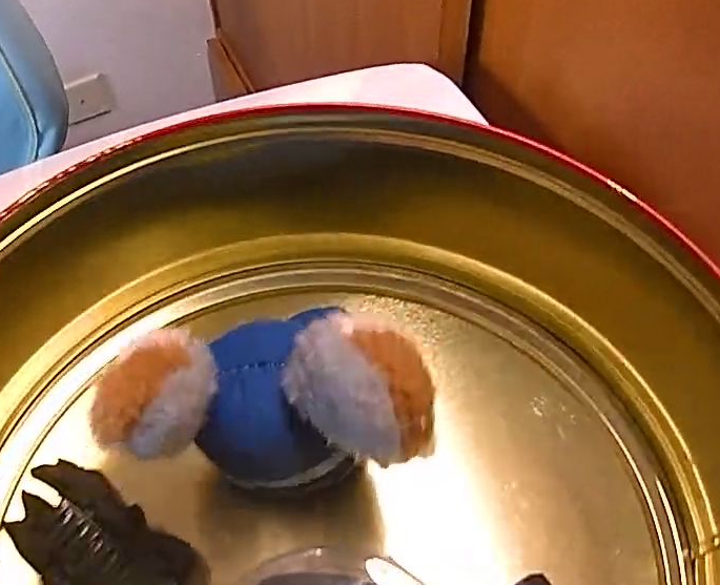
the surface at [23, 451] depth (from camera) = 8 inches
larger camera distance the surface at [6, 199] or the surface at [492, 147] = the surface at [6, 199]
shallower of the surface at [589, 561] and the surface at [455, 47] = the surface at [589, 561]
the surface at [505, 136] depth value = 7 inches
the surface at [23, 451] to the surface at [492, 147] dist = 7 inches
